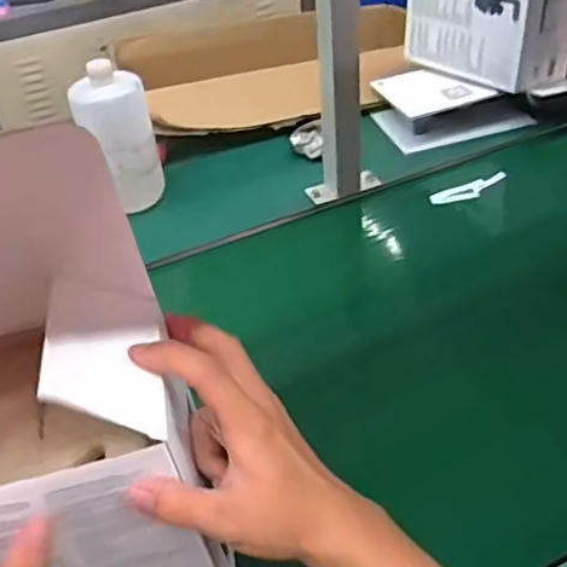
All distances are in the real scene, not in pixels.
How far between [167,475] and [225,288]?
767mm

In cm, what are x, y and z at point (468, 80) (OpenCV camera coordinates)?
(28.7, -31.6, 106.7)

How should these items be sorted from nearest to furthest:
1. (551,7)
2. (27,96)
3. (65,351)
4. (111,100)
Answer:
(65,351) < (111,100) < (551,7) < (27,96)

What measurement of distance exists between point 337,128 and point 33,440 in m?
0.593

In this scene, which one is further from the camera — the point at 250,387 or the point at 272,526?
the point at 250,387

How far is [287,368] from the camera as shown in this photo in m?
1.192

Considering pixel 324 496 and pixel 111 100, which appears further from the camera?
pixel 111 100

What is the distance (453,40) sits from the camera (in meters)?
1.059

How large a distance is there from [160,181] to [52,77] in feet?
3.556

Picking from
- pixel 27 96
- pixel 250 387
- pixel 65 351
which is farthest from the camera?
pixel 27 96

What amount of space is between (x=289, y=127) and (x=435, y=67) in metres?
0.266

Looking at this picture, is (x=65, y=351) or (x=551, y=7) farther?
(x=551, y=7)

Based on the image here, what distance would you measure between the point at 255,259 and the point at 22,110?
1.101 m

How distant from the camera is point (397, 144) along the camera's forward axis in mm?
1041

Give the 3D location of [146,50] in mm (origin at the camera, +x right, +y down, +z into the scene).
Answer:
(-303, -518, 1508)

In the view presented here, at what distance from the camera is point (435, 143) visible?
103.5cm

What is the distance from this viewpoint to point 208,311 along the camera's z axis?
116.2 centimetres

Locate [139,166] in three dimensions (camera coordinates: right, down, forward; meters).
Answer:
(-0.189, -0.155, 0.908)

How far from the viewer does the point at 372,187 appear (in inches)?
38.03

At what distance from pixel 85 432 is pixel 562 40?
909 mm

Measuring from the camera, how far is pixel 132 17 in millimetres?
1923

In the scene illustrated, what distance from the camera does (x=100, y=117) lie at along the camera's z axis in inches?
33.97

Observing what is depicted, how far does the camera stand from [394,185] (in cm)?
104.3
